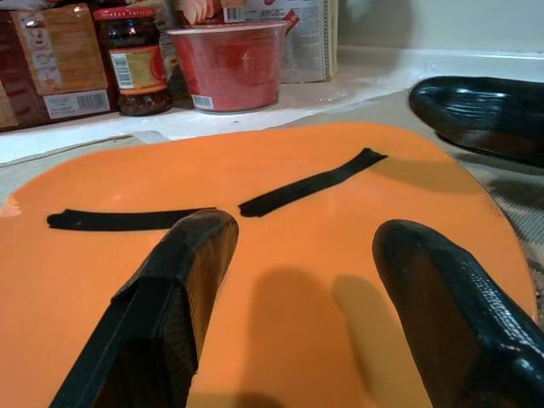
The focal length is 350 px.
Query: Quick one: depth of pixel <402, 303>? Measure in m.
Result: 0.087m
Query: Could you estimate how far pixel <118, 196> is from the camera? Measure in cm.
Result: 19.3cm
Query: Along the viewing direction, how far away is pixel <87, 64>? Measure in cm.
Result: 38.0cm
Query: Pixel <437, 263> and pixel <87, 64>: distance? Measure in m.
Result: 0.428m
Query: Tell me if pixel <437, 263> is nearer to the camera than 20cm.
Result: Yes
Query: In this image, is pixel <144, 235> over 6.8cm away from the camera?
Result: Yes
